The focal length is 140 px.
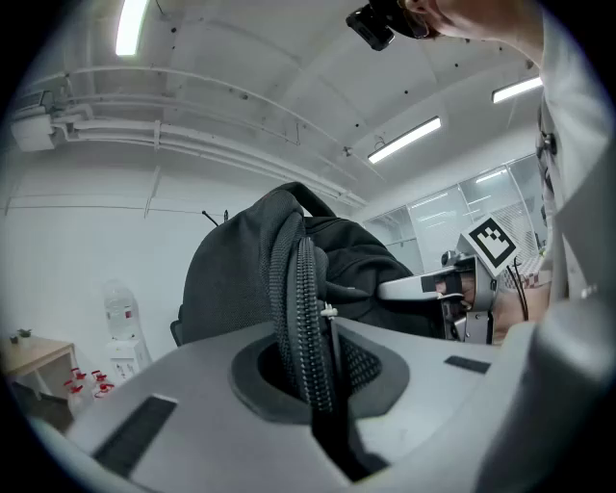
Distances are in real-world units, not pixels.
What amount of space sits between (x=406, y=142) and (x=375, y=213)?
178.3cm

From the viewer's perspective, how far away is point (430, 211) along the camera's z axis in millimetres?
2353

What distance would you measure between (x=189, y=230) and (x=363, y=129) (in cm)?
325.9

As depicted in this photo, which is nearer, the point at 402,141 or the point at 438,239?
the point at 402,141

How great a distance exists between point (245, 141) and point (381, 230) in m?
3.459

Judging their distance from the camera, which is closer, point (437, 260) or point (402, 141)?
point (402, 141)

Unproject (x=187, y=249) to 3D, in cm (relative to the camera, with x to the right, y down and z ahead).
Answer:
(-135.9, 5.5, 131.6)

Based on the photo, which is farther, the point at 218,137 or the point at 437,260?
the point at 437,260

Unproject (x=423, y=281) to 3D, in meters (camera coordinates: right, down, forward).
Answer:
(0.138, 0.045, 0.150)

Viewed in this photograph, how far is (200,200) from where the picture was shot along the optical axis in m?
1.533

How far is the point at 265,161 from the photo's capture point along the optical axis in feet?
5.667

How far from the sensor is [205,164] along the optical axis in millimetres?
1650

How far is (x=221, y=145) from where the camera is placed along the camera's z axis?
1276 mm

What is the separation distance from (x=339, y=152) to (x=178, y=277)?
3487 millimetres

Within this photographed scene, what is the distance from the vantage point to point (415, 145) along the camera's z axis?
7.691 feet

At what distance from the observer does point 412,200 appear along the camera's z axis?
2578 mm

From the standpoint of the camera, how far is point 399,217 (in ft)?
9.810
